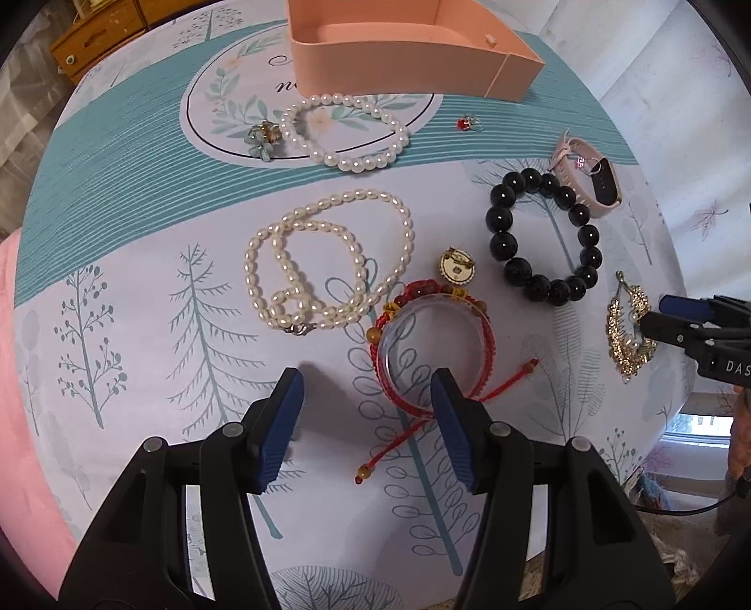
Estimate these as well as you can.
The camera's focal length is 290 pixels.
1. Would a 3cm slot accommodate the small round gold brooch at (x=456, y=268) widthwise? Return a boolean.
true
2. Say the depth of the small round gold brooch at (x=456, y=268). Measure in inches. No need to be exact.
I'd estimate 5in.
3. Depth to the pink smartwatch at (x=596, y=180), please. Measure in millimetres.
I'd estimate 164mm.
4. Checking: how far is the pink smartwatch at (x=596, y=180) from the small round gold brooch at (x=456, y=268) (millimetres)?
Around 162mm.
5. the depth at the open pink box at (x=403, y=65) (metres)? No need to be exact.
The depth is 0.14m.
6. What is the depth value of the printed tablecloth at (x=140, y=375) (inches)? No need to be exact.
Roughly 5in.
